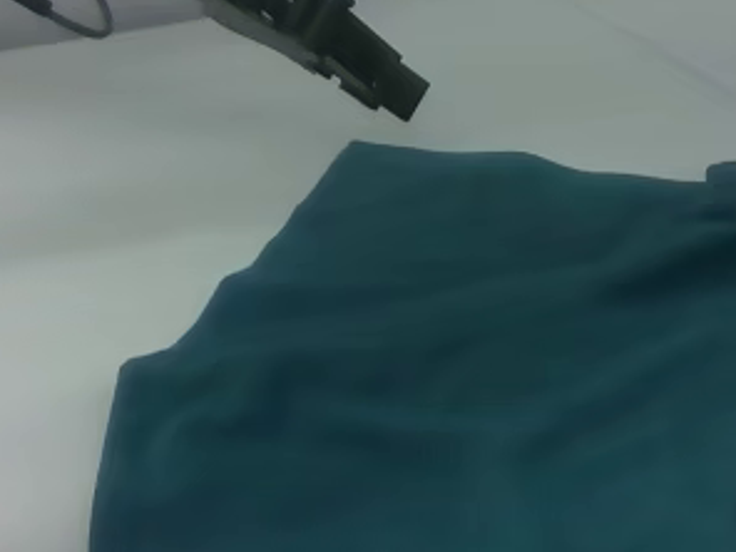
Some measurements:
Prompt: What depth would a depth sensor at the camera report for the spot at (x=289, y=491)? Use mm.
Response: 467 mm.

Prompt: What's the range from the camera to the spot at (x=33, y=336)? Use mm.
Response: 559 mm.

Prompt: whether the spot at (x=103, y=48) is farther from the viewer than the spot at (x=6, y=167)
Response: Yep.

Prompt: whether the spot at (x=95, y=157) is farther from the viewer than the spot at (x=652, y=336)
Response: Yep.

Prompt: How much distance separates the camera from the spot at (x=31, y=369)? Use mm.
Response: 538 mm.

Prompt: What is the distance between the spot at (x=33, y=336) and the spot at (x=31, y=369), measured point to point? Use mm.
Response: 24 mm.

